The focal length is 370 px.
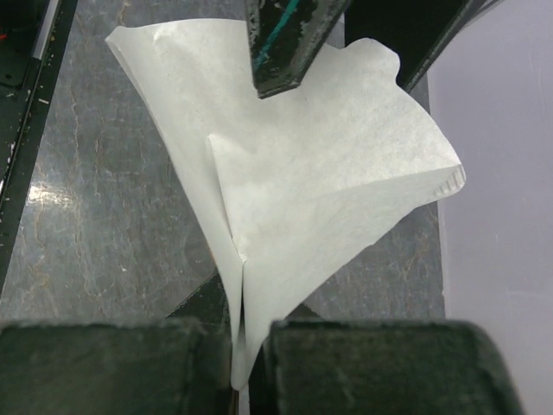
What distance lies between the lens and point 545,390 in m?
0.568

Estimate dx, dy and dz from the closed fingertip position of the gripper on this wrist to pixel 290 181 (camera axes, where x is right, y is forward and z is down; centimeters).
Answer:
(1.8, -3.1, -2.6)

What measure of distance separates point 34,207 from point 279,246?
1.388 feet

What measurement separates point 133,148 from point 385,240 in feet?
1.492

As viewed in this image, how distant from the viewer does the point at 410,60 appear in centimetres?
13.3

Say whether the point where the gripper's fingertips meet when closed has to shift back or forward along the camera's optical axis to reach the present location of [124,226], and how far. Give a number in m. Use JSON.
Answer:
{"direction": "forward", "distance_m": 0.317}

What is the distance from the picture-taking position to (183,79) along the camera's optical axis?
0.120 m

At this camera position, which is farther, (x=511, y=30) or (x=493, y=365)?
(x=511, y=30)

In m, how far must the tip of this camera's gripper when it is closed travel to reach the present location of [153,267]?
0.360

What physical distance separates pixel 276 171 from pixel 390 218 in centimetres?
3.7

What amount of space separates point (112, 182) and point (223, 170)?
40.3 centimetres

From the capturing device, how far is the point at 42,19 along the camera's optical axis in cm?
47.3

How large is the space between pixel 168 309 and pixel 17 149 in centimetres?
27.0

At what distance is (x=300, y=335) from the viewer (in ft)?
0.111

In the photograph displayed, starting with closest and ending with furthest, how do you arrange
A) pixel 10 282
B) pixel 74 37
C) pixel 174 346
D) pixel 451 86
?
pixel 174 346 < pixel 10 282 < pixel 74 37 < pixel 451 86

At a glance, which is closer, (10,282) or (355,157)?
(355,157)

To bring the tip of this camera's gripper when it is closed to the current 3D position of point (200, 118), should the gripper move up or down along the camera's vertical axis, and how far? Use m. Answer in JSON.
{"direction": "up", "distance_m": 0.047}

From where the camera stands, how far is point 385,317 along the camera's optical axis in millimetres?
642

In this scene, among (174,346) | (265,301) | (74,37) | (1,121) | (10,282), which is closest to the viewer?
(174,346)

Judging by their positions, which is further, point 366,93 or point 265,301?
point 366,93

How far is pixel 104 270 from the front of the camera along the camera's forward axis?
1.453 feet

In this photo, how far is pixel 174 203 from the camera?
19.92 inches

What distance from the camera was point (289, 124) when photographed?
0.396 ft

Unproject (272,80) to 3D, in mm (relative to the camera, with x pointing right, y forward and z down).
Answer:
(-1, 99, -34)

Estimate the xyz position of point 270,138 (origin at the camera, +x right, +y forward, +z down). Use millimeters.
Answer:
(-2, 121, -22)

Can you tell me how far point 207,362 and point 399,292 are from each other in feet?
2.225

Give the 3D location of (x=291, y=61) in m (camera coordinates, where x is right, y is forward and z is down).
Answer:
(0.004, 0.095, -0.037)
